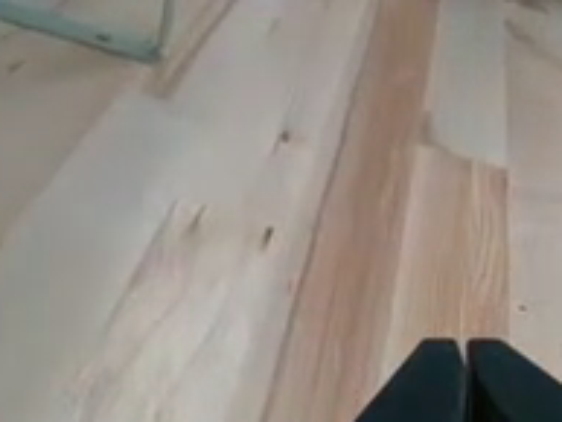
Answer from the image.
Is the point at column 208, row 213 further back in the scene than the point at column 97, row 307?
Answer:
yes
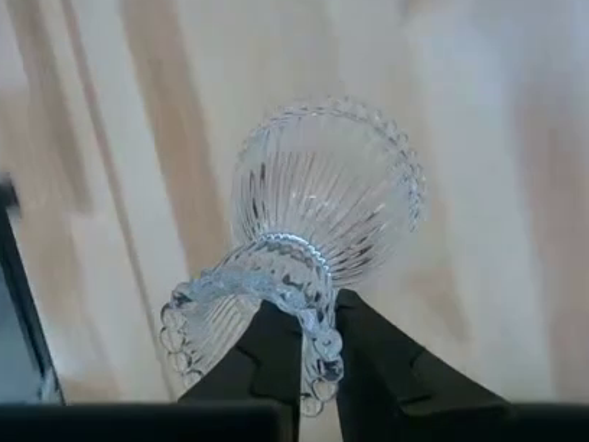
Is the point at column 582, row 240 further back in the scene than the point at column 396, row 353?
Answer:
yes
